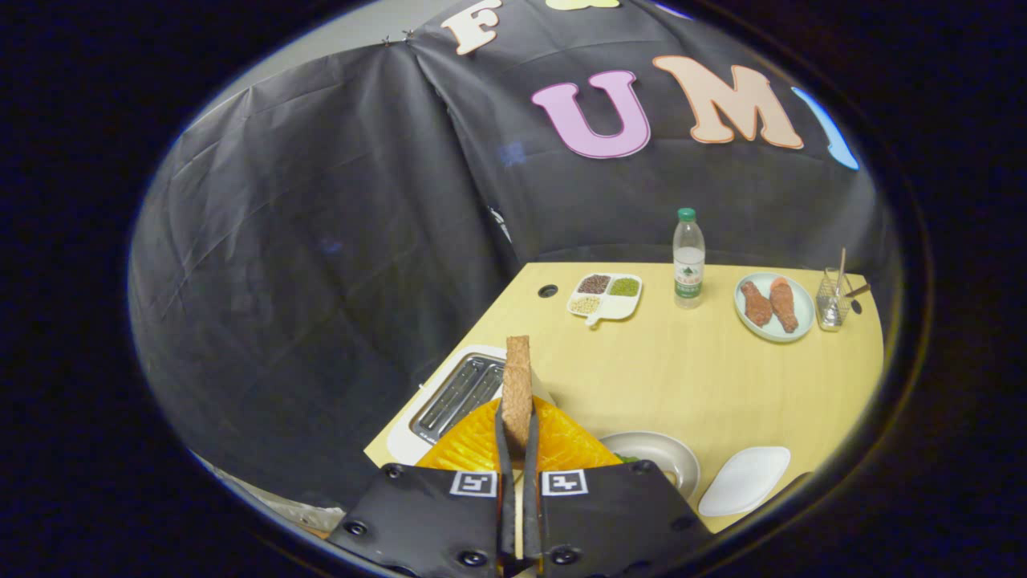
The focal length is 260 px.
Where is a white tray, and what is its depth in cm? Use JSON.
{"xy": [619, 306], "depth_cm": 54.1}
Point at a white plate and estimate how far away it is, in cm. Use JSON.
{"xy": [654, 446], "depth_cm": 27.2}
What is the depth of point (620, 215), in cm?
68.1
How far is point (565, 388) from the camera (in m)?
0.429
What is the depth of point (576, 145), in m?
0.577
